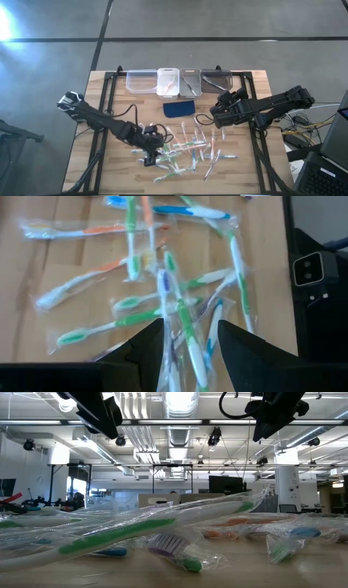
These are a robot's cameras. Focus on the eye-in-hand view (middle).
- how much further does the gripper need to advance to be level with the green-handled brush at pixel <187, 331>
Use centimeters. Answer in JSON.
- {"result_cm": 10.8}
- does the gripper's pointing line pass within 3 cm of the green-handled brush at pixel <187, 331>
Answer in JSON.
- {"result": false}
